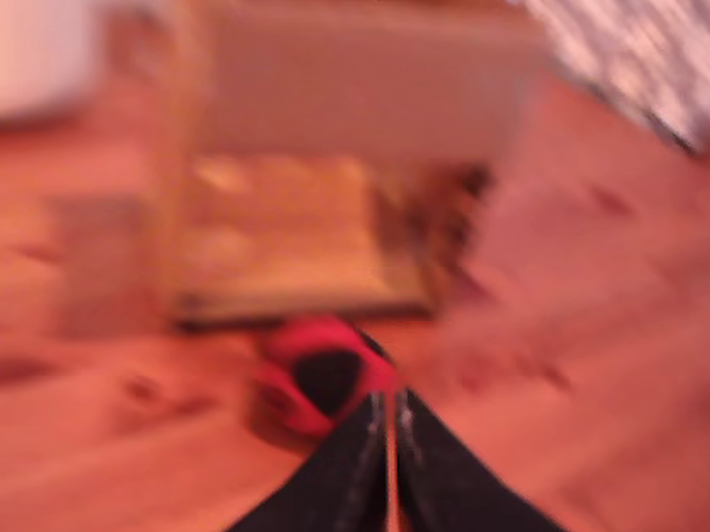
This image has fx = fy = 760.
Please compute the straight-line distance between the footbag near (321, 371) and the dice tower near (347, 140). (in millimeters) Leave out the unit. 100
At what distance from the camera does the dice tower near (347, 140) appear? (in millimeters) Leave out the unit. 328
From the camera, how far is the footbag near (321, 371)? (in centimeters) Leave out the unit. 32.8
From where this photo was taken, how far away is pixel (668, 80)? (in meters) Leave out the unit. 0.720
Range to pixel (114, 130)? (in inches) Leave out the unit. 20.5
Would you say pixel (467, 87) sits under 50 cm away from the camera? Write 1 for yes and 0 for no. 1
